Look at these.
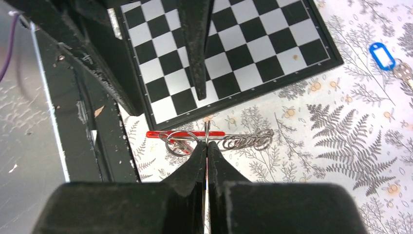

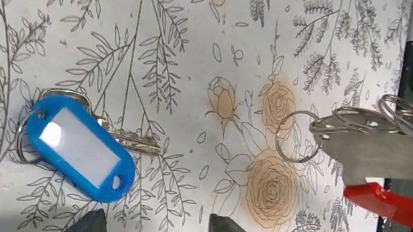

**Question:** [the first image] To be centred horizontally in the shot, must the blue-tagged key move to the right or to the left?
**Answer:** left

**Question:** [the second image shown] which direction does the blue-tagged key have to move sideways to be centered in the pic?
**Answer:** right

